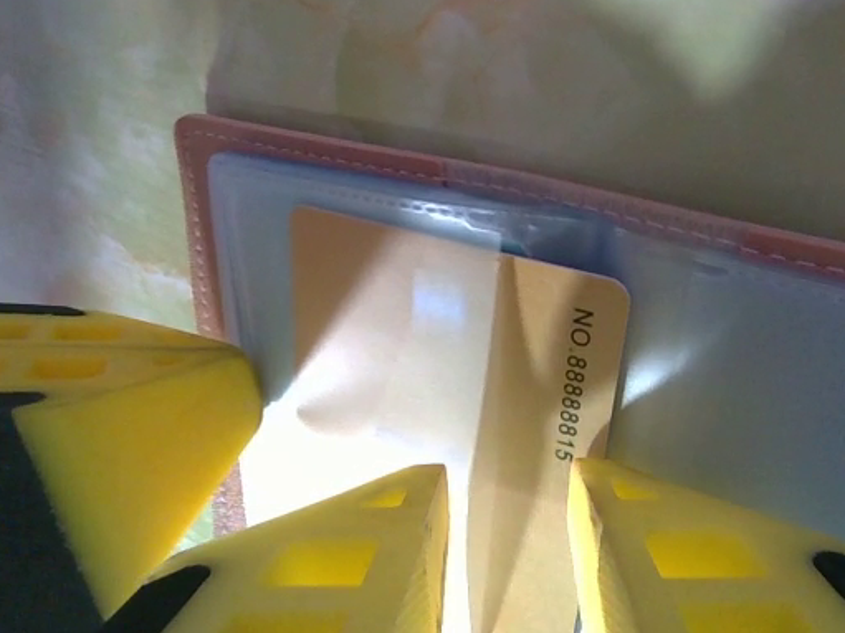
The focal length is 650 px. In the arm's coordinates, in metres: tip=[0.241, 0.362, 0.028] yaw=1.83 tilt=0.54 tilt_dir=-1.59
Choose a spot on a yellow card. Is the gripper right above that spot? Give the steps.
Yellow card: pixel (462, 389)
Spot straight below the gripper: (540, 458)
Gap right in the image ≈ -0.013 m
Gap up in the image ≈ 0.009 m
Image right, in the arm's axes = (cos(yaw), sin(yaw)) = (cos(1.83), sin(1.83)) = (-0.256, 0.967)
Image up, in the arm's axes = (-sin(yaw), cos(yaw)) = (-0.967, -0.256)
Move = gap right × image right + gap up × image up = -0.013 × (-0.256, 0.967) + 0.009 × (-0.967, -0.256) = (-0.005, -0.015) m
New position = tip + move = (0.241, 0.362) + (-0.005, -0.015) = (0.236, 0.347) m
Distance to move = √((-0.005)² + (-0.015)²) = 0.016 m
Lined up (within 0.02 m)? 0.016 < 0.02, so yes
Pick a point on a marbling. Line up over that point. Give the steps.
Marbling: pixel (693, 25)
Spot straight below the gripper: (540, 458)
Gap right in the image ≈ 0.020 m
Gap up in the image ≈ 0.063 m
Image right, in the arm's axes = (cos(yaw), sin(yaw)) = (cos(1.83), sin(1.83)) = (-0.256, 0.967)
Image up, in the arm's axes = (-sin(yaw), cos(yaw)) = (-0.967, -0.256)
Move = gap right × image right + gap up × image up = 0.020 × (-0.256, 0.967) + 0.063 × (-0.967, -0.256) = (-0.066, 0.003) m
New position = tip + move = (0.241, 0.362) + (-0.066, 0.003) = (0.175, 0.365) m
Distance to move = √((-0.066)² + 0.003²) = 0.066 m
Lined up to begin with (within 0.02 m)? 0.066 ≥ 0.02, so no
